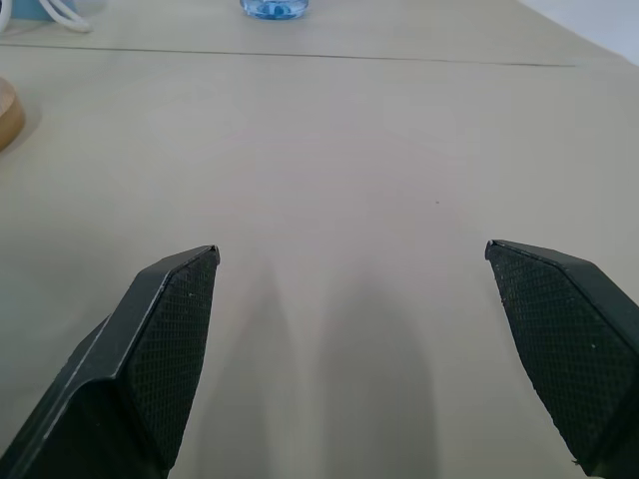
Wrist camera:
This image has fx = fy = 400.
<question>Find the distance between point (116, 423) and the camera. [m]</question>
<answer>Roughly 0.058 m from the viewpoint.</answer>
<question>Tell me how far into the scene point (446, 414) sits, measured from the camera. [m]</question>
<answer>The camera is 0.105 m from point (446, 414).</answer>
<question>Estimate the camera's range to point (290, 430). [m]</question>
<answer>Somewhere near 0.102 m.</answer>
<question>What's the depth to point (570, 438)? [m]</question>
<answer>The camera is 0.068 m from point (570, 438).</answer>
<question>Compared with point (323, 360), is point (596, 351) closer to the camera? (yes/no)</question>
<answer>Yes</answer>
